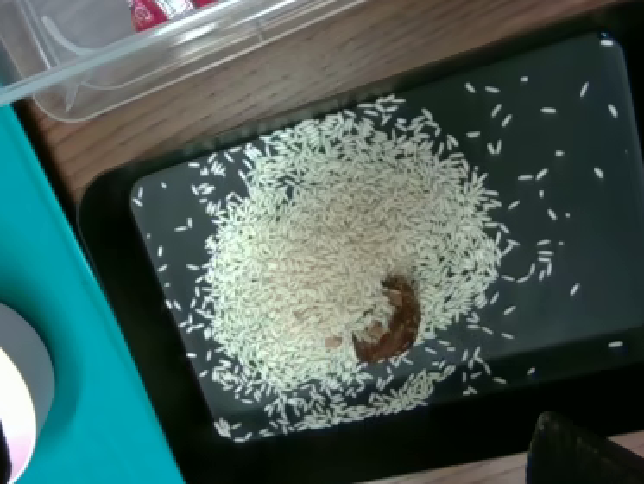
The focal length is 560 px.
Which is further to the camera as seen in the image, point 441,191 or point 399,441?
point 399,441

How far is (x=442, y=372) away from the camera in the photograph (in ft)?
1.019

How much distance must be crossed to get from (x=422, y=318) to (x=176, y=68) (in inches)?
7.06

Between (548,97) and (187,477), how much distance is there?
0.261 metres

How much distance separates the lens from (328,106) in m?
0.272

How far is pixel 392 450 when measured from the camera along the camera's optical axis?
0.304 meters

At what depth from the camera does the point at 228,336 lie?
0.309 m

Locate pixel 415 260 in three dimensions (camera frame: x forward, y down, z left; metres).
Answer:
(0.291, 0.009, -0.047)

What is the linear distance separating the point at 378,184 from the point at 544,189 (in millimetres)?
79

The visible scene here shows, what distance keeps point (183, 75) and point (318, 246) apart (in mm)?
108

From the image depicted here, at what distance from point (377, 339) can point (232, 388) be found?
0.092 metres

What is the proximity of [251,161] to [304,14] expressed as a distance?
0.243ft

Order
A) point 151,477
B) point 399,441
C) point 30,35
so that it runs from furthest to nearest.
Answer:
point 151,477
point 399,441
point 30,35

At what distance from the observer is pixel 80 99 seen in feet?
0.887

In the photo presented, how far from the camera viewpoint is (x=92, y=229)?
26.1 centimetres

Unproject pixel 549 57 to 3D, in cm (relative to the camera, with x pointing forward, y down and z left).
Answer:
(26.4, -8.4, -10.3)

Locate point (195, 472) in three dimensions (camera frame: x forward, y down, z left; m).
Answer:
(0.298, 0.125, 0.068)

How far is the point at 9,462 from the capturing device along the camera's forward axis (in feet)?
0.303

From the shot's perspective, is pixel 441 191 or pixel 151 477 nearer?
pixel 441 191

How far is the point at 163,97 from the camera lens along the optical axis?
10.90 inches

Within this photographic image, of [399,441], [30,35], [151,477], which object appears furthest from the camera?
[151,477]

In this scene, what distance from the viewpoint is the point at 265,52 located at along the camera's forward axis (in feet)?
0.885
